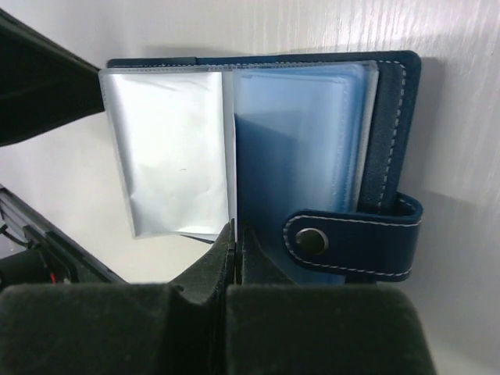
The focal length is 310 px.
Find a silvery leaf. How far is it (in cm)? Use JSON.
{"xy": [168, 148], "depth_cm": 16.6}
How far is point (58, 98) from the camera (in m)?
0.171
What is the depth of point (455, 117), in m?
0.097
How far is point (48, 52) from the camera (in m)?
0.158
